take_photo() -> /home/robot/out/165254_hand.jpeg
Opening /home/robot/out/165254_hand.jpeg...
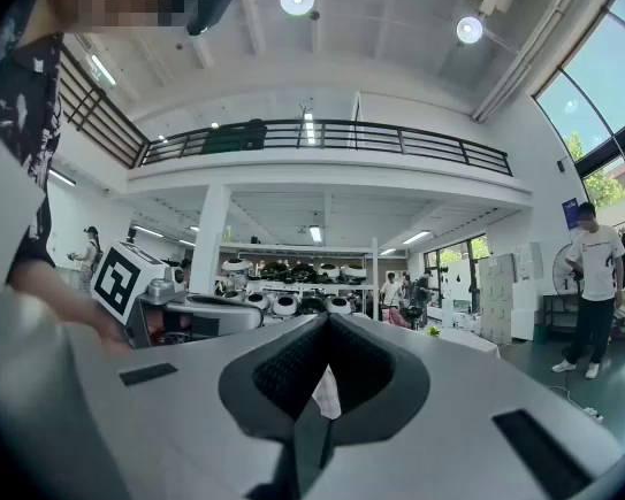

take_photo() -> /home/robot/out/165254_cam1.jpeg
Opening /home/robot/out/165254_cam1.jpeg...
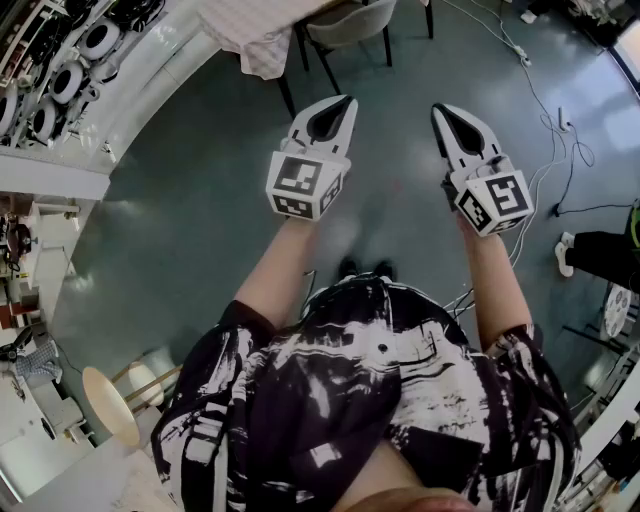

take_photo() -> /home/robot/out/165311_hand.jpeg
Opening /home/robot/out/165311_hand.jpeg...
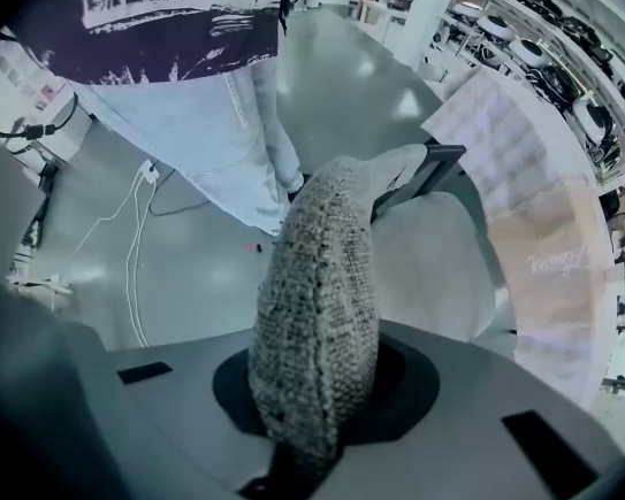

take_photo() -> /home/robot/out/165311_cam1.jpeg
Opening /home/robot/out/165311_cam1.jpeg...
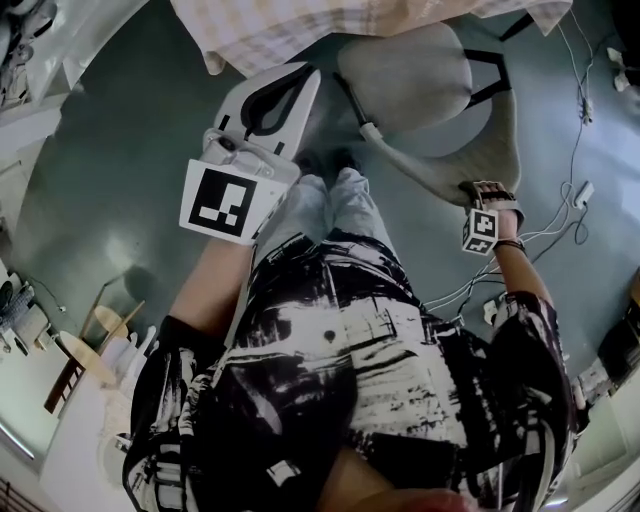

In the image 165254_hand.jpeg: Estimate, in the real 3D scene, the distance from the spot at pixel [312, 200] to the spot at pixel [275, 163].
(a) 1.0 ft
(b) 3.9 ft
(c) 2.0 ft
(b) 3.9 ft
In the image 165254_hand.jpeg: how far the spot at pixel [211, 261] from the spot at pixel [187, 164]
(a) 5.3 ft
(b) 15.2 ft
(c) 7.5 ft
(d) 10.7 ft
(a) 5.3 ft
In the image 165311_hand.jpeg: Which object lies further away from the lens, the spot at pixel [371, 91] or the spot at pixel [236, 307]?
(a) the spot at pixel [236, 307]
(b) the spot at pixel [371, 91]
(b) the spot at pixel [371, 91]
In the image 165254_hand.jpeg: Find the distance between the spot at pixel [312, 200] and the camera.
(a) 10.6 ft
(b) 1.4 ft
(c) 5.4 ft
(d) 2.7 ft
(a) 10.6 ft
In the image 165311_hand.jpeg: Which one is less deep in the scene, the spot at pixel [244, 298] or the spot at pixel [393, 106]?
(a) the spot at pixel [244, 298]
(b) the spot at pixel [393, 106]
(a) the spot at pixel [244, 298]
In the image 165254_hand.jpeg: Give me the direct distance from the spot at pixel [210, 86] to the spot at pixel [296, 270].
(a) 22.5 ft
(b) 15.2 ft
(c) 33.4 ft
(b) 15.2 ft
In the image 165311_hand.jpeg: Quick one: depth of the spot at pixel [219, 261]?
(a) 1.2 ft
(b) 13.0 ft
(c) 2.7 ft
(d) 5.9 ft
(c) 2.7 ft
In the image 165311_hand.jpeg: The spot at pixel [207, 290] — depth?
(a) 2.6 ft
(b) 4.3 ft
(a) 2.6 ft
